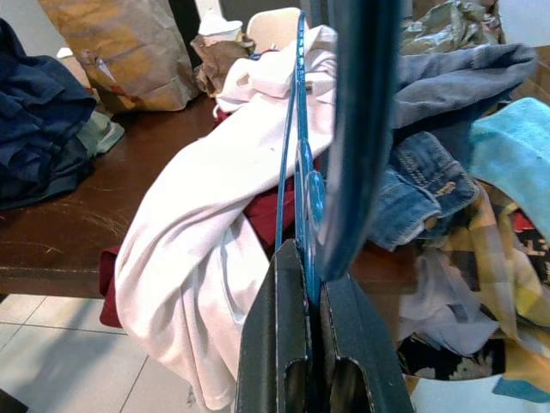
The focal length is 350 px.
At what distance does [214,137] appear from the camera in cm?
33.4

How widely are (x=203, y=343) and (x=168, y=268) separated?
0.231 feet

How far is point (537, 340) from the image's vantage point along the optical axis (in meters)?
0.37

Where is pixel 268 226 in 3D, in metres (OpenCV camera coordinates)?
(-0.004, 0.022, 0.293)

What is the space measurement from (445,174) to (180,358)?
27.8 centimetres

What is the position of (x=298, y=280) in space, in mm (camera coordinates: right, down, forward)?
(6, 19, 80)

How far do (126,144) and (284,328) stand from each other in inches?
23.70

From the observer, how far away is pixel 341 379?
65 mm

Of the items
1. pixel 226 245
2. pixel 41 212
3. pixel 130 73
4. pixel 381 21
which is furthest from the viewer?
pixel 130 73

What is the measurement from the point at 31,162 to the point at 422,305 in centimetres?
55.2

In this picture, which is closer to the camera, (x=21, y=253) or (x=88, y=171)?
(x=21, y=253)

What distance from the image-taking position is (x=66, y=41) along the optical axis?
0.63 m

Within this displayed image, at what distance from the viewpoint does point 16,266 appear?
0.38m

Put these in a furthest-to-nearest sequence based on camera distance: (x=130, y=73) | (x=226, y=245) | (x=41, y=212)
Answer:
(x=130, y=73), (x=41, y=212), (x=226, y=245)

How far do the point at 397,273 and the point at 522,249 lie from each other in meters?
0.18

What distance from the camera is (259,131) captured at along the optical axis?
31.4 cm

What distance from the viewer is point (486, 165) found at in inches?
15.42

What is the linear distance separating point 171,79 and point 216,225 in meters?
0.49

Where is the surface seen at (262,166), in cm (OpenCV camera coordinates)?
(-0.9, -2.9, 30.1)

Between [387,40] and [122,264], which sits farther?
[122,264]

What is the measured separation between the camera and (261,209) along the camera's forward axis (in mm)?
301

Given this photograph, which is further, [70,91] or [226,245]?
[70,91]

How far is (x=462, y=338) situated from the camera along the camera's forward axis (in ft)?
1.37
